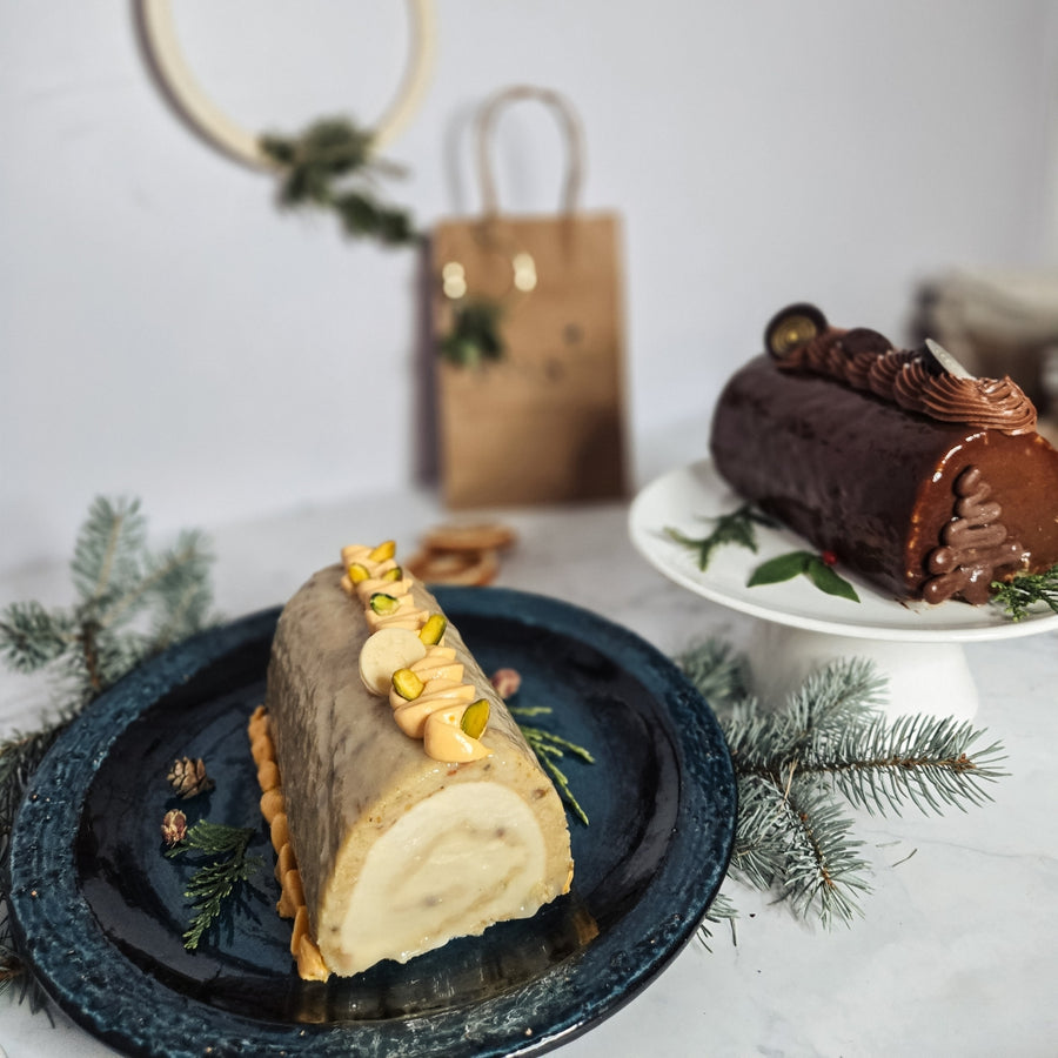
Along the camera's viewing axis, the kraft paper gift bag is 41.0 inches out.
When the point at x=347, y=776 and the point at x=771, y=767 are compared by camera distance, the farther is the point at x=771, y=767.
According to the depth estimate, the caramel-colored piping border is 24.6 inches from the camera.
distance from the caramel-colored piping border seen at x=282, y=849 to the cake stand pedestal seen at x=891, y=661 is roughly 11.1 inches
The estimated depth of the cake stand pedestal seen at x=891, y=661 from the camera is 27.5 inches.
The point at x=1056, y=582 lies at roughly 26.1 inches from the camera.
